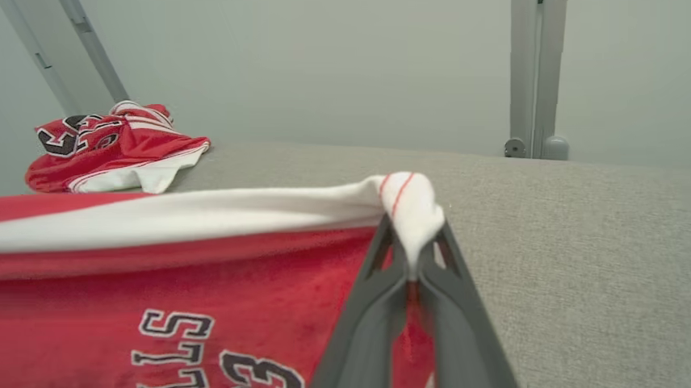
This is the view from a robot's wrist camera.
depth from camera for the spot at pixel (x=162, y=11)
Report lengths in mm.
862
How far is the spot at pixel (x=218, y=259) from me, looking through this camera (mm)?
142
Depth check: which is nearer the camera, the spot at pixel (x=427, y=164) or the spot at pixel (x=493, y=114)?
spot at pixel (x=427, y=164)
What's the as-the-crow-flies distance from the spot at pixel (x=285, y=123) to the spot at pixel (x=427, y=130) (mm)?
325
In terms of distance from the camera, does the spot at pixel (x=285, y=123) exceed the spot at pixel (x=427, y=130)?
yes
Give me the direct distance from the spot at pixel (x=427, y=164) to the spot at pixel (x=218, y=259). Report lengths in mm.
296
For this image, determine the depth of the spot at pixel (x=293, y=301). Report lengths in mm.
132
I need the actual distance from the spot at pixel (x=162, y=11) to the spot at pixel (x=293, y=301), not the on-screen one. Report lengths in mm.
912
